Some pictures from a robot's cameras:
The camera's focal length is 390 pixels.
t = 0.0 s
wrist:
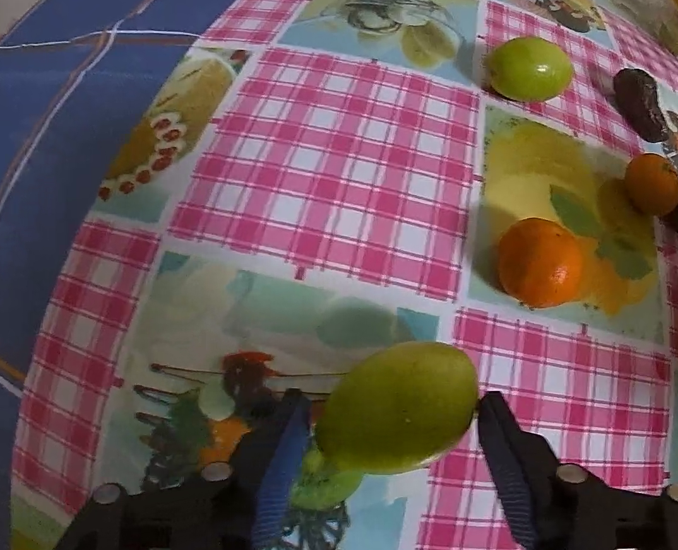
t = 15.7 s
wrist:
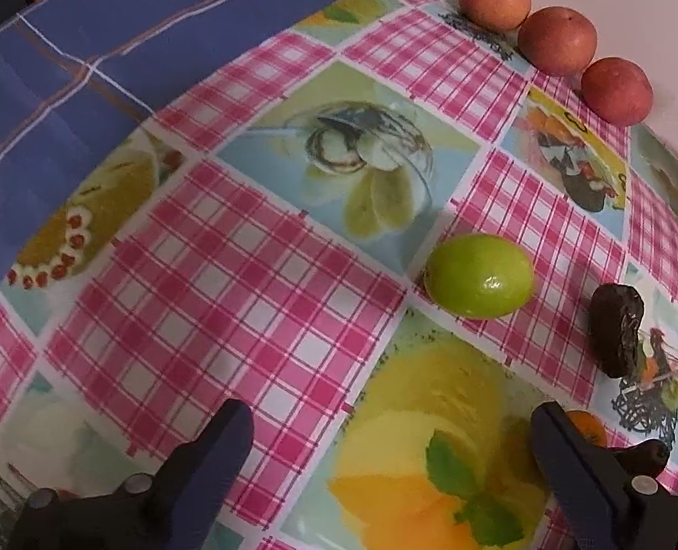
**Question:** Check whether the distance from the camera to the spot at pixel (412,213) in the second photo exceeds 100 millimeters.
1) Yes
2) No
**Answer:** 1

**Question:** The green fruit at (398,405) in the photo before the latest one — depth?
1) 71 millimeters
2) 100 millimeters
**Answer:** 2

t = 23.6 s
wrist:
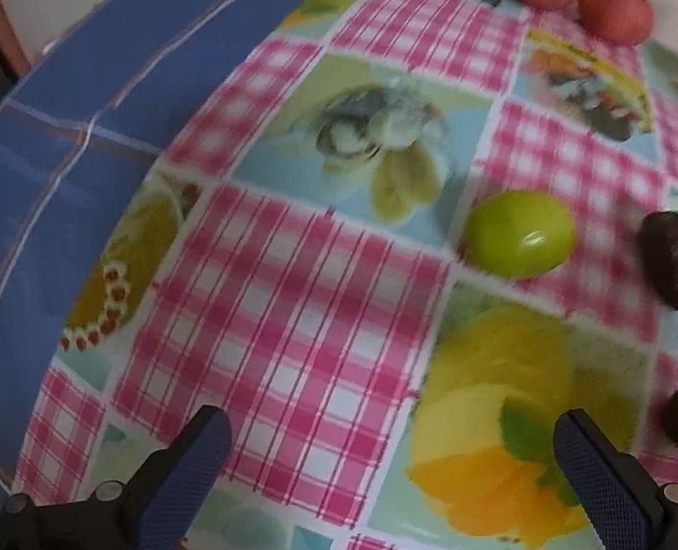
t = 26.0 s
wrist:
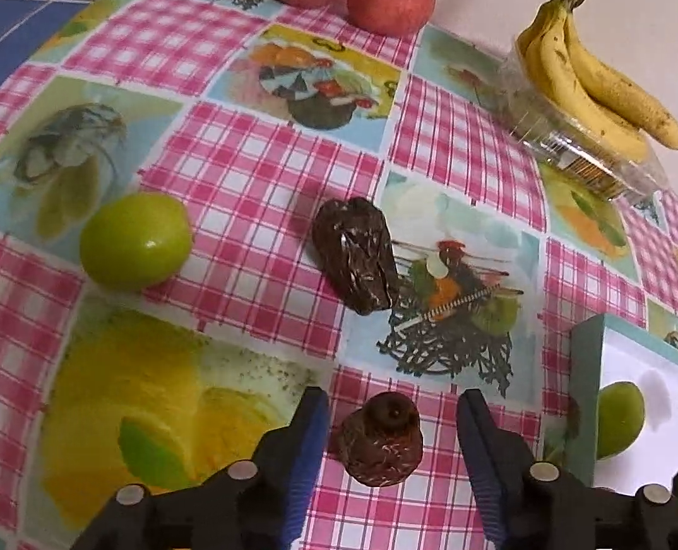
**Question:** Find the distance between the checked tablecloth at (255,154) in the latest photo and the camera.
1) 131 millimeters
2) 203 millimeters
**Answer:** 2

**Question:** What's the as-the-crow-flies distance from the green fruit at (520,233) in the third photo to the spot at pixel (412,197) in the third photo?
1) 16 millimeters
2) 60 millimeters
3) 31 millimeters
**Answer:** 2

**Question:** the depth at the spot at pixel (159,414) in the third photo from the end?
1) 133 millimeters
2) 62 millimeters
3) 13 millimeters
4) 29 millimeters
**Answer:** 1

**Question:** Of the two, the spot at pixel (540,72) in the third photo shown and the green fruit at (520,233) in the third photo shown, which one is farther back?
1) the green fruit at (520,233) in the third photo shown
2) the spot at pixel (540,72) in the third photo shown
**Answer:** 2

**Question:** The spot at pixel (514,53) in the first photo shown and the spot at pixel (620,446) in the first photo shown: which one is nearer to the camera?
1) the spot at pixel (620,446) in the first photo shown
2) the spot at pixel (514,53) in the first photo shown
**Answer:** 1

